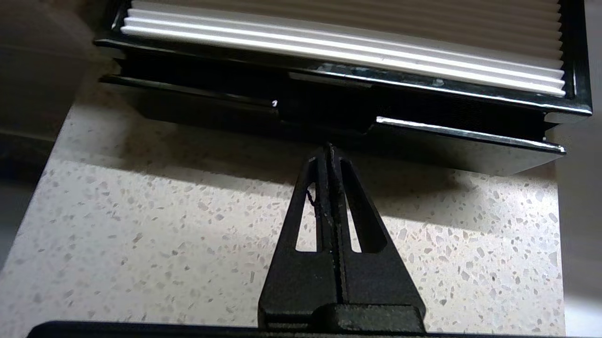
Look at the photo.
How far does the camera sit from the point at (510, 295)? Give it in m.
0.169
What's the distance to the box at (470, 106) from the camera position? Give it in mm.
136
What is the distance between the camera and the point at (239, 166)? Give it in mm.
179
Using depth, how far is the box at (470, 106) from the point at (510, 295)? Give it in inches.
4.4
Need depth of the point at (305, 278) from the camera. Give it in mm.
73
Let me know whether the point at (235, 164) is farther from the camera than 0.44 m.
Nope.
